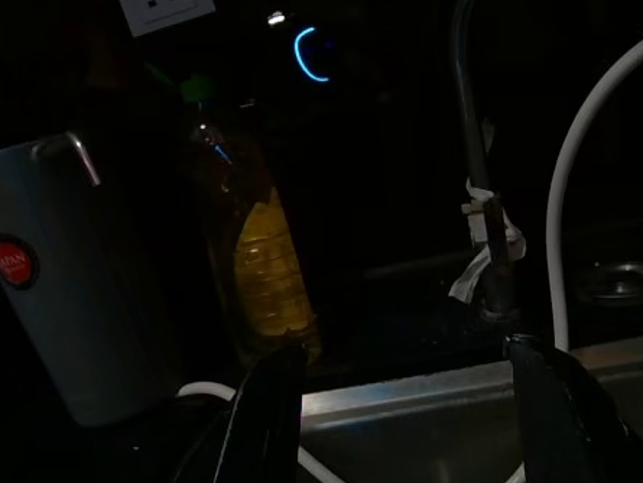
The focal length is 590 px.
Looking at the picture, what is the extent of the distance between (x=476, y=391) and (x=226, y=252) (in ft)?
0.780

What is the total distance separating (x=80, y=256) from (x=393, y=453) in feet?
0.951

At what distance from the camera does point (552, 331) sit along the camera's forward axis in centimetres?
45.0

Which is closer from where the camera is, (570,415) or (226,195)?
(570,415)

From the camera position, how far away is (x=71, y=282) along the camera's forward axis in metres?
0.458

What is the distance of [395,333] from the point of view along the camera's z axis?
51.6 centimetres

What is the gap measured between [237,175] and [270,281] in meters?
0.094

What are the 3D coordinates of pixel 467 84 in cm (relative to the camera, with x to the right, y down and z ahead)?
(10.9, -11.7, 43.3)

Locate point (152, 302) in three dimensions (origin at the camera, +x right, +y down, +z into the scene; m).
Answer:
(-0.142, 0.052, 0.497)

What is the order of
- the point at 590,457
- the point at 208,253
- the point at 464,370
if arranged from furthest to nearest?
the point at 208,253
the point at 464,370
the point at 590,457

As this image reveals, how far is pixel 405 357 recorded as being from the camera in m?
0.478

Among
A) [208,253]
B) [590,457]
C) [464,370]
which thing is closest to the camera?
[590,457]

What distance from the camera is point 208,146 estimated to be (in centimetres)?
47.3

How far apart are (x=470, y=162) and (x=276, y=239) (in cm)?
17.0

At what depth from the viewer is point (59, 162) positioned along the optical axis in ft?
1.460

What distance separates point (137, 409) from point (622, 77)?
433 mm

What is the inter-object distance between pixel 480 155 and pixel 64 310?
1.134ft

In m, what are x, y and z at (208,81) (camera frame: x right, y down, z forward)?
(-0.088, -0.124, 0.467)

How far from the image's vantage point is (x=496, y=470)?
0.449 meters

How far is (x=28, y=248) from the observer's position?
0.450m

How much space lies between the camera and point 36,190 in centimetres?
44.4

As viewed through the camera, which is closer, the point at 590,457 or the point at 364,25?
the point at 590,457

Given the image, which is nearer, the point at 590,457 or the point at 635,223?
the point at 590,457
